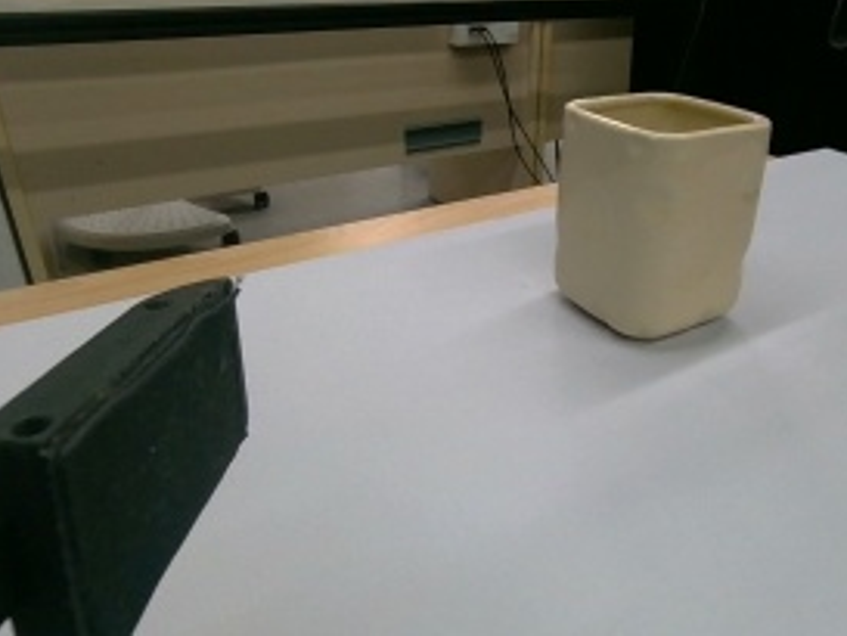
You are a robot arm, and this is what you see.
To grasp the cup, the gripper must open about 4 inches.
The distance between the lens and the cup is 12 inches.
